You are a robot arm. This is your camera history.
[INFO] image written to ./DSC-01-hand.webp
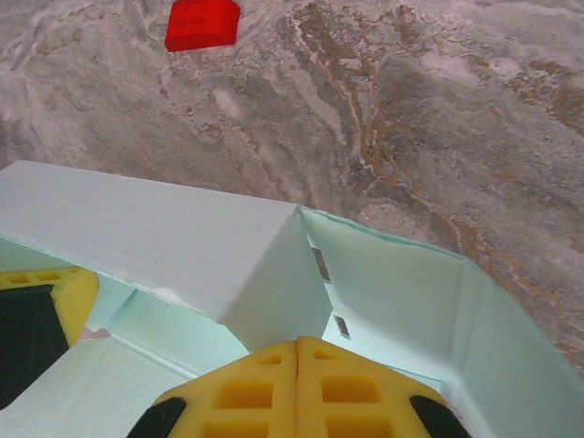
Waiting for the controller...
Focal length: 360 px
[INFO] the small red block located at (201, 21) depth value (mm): 278
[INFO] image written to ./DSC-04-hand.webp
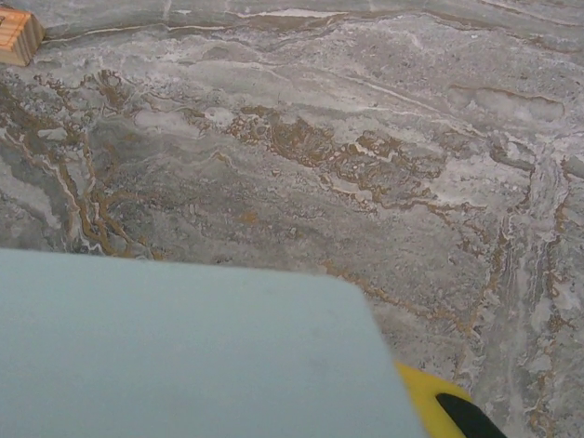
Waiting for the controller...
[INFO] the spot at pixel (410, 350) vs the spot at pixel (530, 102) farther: spot at pixel (530, 102)
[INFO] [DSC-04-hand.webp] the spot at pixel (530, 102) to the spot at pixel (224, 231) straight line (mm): 196
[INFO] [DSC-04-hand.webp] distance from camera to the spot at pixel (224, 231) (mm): 184
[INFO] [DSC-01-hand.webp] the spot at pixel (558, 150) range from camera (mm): 196
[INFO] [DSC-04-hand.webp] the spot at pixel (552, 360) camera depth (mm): 164
